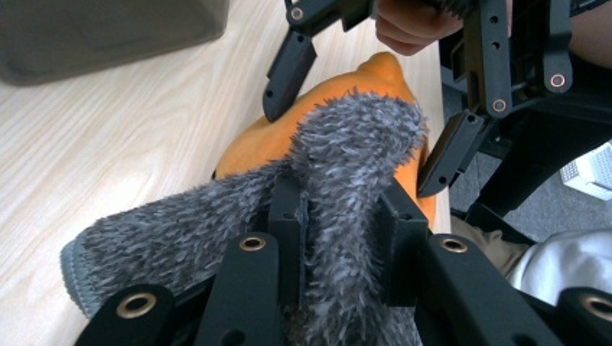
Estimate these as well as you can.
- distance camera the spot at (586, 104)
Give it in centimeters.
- Close to 30.1cm.
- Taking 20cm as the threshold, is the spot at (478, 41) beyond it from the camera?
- nope
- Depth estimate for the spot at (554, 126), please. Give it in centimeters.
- Looks like 37.5cm.
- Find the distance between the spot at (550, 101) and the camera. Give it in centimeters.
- Its depth is about 29.5cm.
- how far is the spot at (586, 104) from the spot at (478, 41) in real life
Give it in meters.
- Roughly 0.258m in a straight line.
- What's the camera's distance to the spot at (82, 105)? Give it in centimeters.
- About 24.0cm from the camera.
